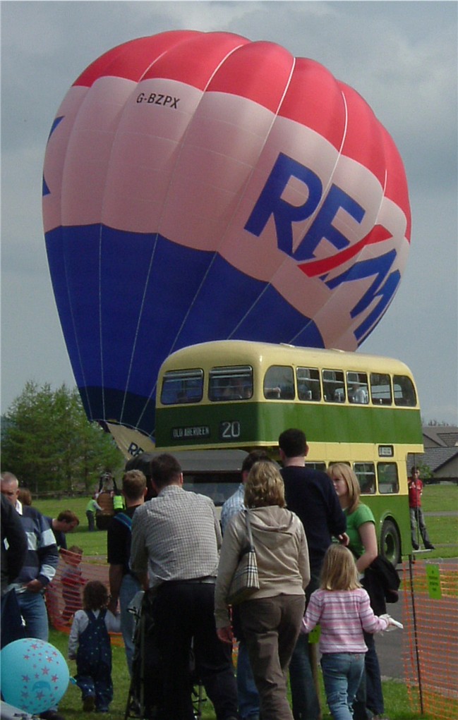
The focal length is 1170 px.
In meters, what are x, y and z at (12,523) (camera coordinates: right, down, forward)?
(-1.49, 1.12, 8.07)

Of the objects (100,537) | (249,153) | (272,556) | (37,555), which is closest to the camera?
(272,556)

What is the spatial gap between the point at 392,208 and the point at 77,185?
8271 mm

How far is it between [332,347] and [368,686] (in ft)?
71.0

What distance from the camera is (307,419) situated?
2203 cm

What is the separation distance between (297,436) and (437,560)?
1498 centimetres

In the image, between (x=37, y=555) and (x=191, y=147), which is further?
(x=191, y=147)

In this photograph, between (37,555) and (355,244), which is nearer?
(37,555)

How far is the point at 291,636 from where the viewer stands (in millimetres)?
7379

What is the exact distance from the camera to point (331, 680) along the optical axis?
7.75 meters

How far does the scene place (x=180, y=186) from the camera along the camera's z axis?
27.3 meters

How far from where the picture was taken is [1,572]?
816cm

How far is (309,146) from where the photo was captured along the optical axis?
27562 millimetres

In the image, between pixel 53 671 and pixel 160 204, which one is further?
pixel 160 204

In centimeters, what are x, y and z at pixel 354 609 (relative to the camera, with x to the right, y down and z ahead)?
(83, 165, 777)

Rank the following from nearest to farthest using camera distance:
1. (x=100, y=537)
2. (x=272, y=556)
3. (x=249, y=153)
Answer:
(x=272, y=556), (x=249, y=153), (x=100, y=537)

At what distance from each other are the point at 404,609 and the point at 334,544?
6.59 metres

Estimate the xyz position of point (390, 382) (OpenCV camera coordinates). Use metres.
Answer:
(3.38, 0.47, 24.53)

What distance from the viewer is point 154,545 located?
7.68 m

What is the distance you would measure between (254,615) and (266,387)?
1420cm

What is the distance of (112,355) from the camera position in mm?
27891

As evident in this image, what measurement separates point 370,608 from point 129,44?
24.6 metres

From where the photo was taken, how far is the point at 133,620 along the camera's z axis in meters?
9.12
